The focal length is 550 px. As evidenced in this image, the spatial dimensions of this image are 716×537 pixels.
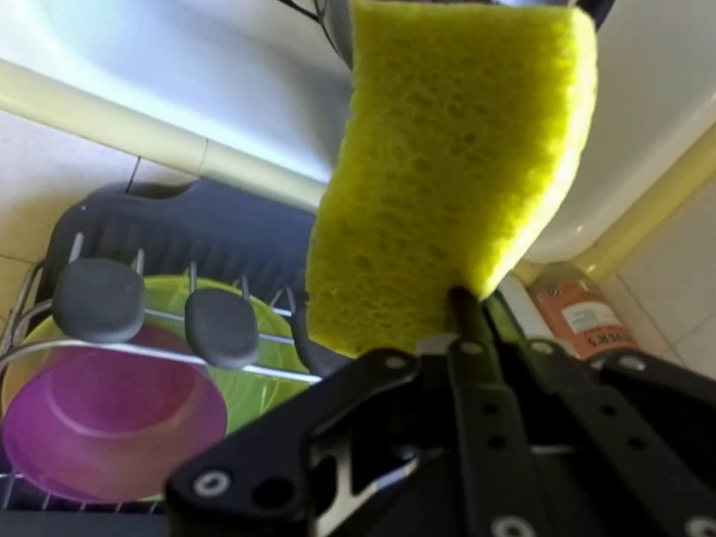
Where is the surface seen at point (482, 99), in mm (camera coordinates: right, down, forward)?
(31, -42, 136)

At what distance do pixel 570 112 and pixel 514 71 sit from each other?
0.055ft

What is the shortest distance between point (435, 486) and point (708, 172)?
42.9cm

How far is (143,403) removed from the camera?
1.228 ft

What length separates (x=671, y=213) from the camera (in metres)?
0.435

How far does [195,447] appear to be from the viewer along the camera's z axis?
1.213 feet

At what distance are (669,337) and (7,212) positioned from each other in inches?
18.77

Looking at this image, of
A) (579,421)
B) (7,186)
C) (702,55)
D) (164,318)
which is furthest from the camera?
(702,55)

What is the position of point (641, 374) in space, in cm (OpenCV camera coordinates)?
(6.0, 2.3, 11.4)

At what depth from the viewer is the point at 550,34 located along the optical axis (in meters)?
0.126

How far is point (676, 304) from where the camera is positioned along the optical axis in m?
0.419

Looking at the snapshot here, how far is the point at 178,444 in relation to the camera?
378 mm

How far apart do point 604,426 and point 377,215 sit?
3.40 inches

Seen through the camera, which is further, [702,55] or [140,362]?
[702,55]

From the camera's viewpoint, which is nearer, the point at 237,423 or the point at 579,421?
the point at 579,421

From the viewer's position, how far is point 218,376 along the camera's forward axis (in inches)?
15.11

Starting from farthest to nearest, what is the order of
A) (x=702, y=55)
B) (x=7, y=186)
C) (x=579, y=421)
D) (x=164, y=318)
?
(x=702, y=55), (x=7, y=186), (x=164, y=318), (x=579, y=421)

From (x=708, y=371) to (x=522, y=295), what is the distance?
5.60 inches

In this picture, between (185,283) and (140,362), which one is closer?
(185,283)

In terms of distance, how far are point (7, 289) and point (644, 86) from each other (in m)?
0.490

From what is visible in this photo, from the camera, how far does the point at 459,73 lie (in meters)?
0.136

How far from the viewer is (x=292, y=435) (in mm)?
97

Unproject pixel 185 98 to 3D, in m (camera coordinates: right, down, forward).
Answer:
(-0.113, -0.112, 0.364)
